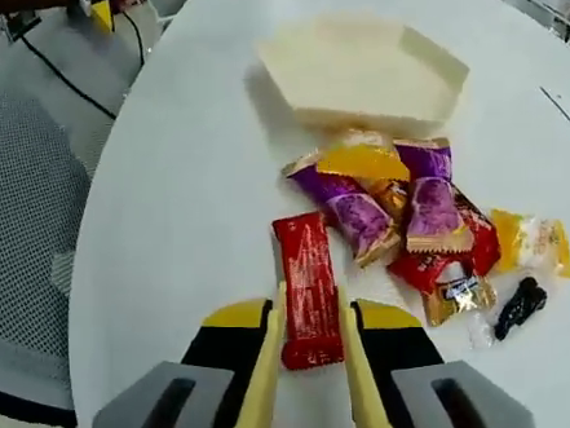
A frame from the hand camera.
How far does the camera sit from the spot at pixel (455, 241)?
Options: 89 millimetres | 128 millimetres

128 millimetres

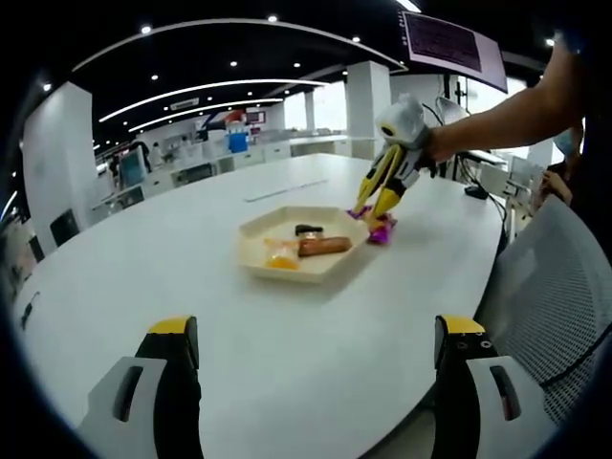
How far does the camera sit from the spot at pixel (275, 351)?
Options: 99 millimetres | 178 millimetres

178 millimetres

